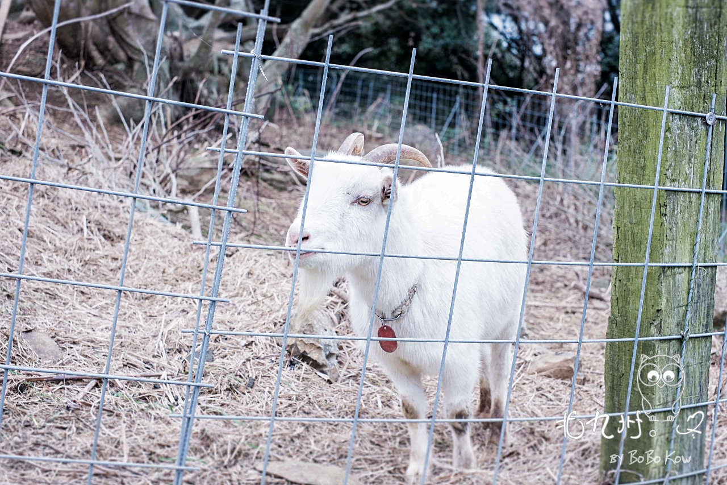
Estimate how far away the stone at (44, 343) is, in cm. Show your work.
Edge pixels: (30, 331), (56, 360)
Real size ≈ 20.1 cm
Apparent size = √((56 − 30)² + (360 − 331)²) = 39 px
Focal length ≈ 630 px
Distance from the camera = focal length × real size / apparent size = 630 × 20.1 / 39 = 324.7 cm
